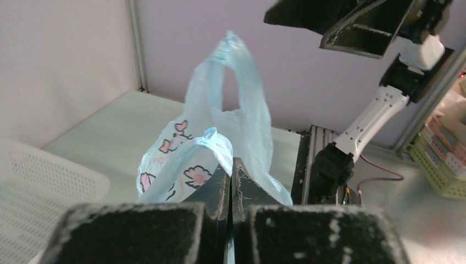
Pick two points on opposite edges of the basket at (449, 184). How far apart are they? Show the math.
Real size ≈ 7.6 cm
Edges: (428, 181), (446, 162)
Size in the image = √((446 - 428)² + (181 - 162)²) = 26 px
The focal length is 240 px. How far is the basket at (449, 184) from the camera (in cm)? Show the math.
Distance = focal length · real size / size in the image = 240 · 7.6 / 26 = 70.2 cm
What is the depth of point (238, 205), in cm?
7.6
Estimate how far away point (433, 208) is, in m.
0.640
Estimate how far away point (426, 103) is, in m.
0.713
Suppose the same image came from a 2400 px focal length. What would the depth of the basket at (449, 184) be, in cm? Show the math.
Distance = focal length · real size / size in the image = 2400 · 7.6 / 26 = 701.5 cm
